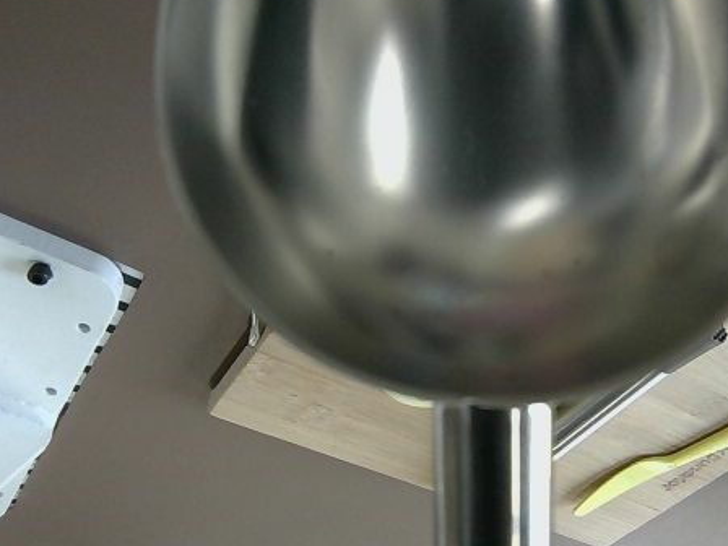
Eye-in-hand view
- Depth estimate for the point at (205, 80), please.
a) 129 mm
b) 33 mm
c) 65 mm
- a
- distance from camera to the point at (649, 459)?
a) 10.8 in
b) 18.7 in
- b
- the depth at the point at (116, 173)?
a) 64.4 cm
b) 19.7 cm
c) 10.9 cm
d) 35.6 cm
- d
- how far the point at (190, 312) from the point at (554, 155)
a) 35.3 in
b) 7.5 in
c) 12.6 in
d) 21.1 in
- c
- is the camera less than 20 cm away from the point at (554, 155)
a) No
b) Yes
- b
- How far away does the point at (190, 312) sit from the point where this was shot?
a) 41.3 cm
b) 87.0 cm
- a
